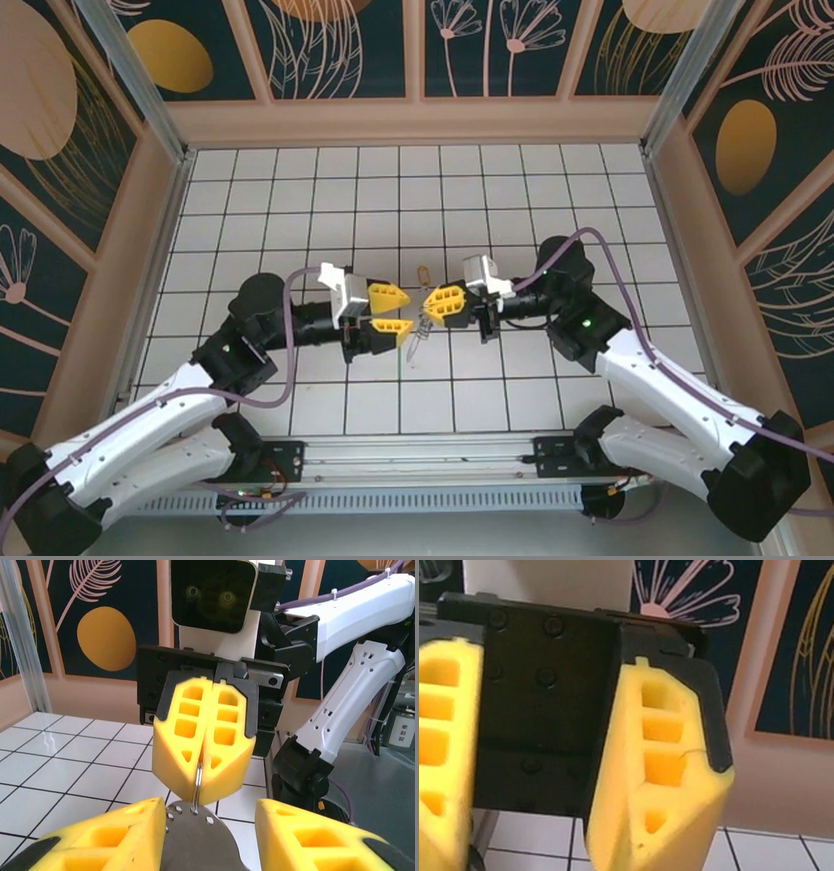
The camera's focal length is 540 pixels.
please estimate depth for point (x=591, y=660) approx. 16.1 cm
Need the farther of point (x=590, y=610) and point (x=776, y=607) from the camera. point (x=776, y=607)
the depth at point (x=553, y=823)? approx. 67.1 cm
